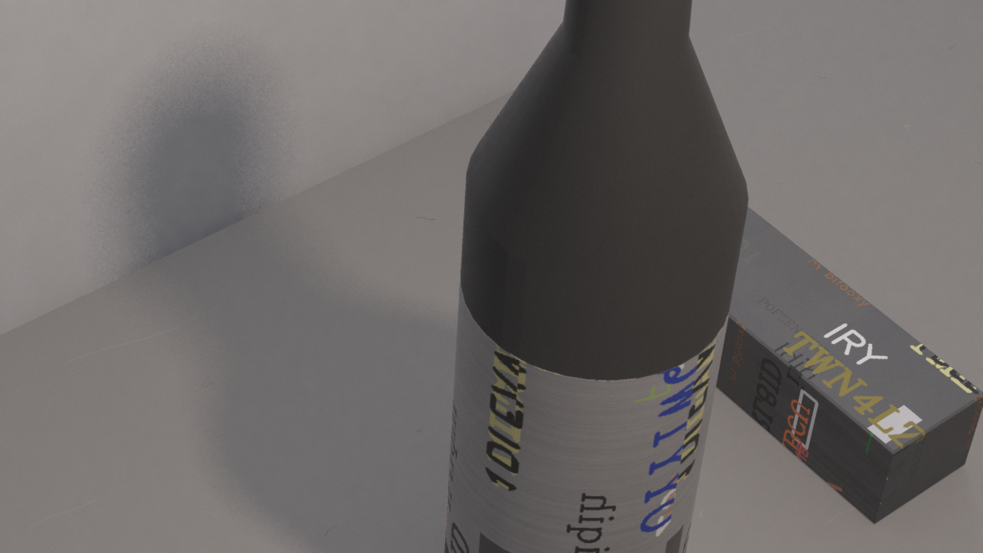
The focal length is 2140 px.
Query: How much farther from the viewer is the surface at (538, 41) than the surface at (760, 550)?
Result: The offset in depth of the surface at (538, 41) relative to the surface at (760, 550) is 16.4 centimeters.
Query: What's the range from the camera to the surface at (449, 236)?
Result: The photo places the surface at (449, 236) at a depth of 83.0 centimeters.
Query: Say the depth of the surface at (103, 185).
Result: From the look of it, the surface at (103, 185) is 76.9 centimeters from the camera.
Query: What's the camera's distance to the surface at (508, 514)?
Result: The distance between the lens and the surface at (508, 514) is 61.8 centimeters.
